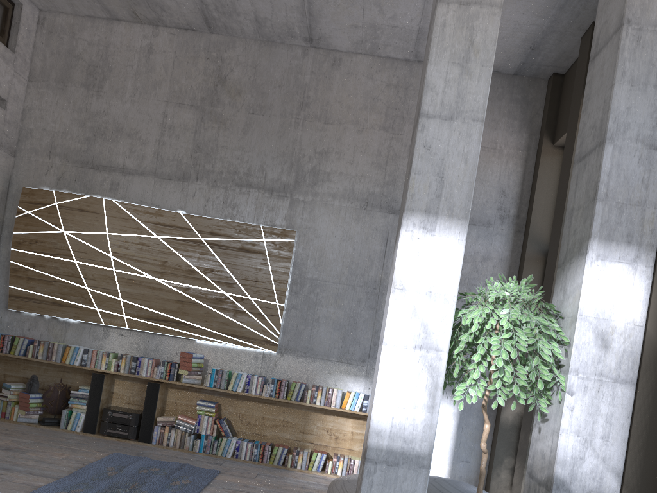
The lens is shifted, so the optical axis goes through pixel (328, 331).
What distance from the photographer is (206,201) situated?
22.9ft

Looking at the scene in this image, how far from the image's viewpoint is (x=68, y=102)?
7.08 metres

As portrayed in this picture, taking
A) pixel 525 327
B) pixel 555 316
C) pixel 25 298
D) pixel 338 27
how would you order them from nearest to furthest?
pixel 525 327 → pixel 555 316 → pixel 338 27 → pixel 25 298

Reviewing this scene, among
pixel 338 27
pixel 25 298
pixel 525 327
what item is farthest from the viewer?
pixel 25 298

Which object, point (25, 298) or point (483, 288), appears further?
point (25, 298)

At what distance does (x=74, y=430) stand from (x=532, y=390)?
5.37m

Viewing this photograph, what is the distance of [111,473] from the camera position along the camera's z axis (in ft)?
17.4

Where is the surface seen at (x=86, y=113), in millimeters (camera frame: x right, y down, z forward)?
(-3047, -2742, 7079)

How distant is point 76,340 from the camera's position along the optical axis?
7023 mm

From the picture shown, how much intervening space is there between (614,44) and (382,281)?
3739 mm

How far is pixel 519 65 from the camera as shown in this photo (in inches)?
261

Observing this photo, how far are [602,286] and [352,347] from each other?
3752 mm

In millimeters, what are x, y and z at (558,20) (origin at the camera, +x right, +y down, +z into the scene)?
(2325, -3136, 5687)

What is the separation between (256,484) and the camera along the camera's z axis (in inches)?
227

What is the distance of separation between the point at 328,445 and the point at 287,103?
4247mm

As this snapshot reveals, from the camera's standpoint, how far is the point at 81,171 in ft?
23.2

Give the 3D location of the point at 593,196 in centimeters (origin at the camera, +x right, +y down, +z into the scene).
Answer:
(164, -83, 348)

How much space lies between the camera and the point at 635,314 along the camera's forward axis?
3416 millimetres

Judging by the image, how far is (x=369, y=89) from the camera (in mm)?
6937

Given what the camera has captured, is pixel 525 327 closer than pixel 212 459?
Yes

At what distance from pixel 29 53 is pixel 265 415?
17.8 ft

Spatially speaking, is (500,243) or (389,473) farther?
(500,243)

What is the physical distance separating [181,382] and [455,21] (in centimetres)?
477
